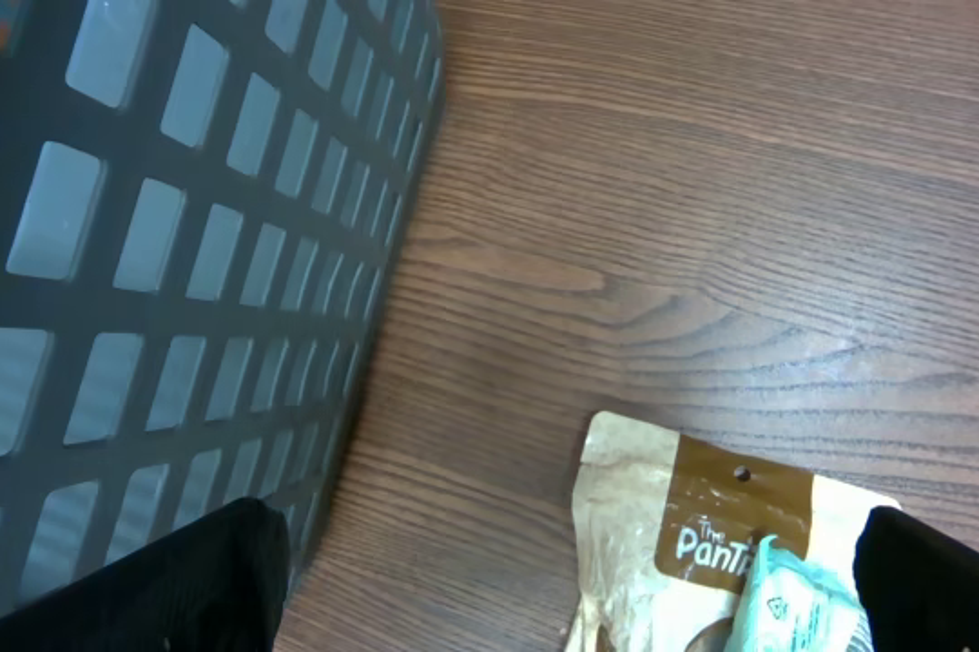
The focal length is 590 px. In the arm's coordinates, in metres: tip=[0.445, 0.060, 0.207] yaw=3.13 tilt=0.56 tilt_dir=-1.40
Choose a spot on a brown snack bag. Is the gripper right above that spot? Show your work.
Brown snack bag: at (680, 500)
Where the gripper would land: (607, 434)
Error right in the picture ~ 0.034 m
Error up in the picture ~ -0.029 m
Picture right, in the arm's axes = (cos(yaw), sin(yaw)) = (cos(3.13), sin(3.13)) = (-1.000, 0.012)
Picture up, in the arm's axes = (-sin(yaw), cos(yaw)) = (-0.012, -1.000)
Move = error right * picture right + error up * picture up = 0.034 * (-1.000, 0.012) + (-0.029) * (-0.012, -1.000) = (-0.034, 0.029) m
Target = tip + move = (0.445, 0.060) + (-0.034, 0.029) = (0.411, 0.089) m
Distance to move = sqrt((-0.034)**2 + 0.029**2) = 0.045 m
Lined up (within 0.02 m)? 0.045 >= 0.02, so no
